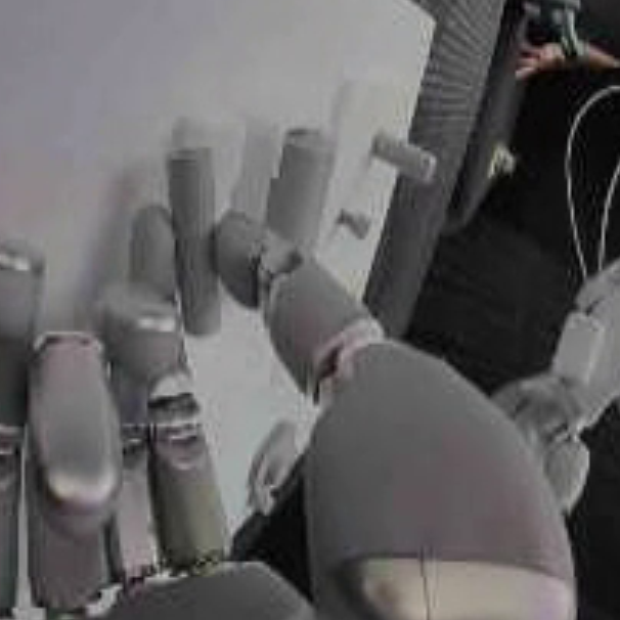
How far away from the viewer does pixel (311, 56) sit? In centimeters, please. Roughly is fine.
Maybe 18 centimeters.
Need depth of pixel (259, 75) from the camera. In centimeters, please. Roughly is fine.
Pixel (259, 75) sits about 16 centimeters away.
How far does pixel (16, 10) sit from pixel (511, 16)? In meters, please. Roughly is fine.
About 1.49 meters, straight-line.
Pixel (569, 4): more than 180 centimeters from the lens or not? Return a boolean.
False
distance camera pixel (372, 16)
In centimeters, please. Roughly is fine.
Looks like 22 centimeters.
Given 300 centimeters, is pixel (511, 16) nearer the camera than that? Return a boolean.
True
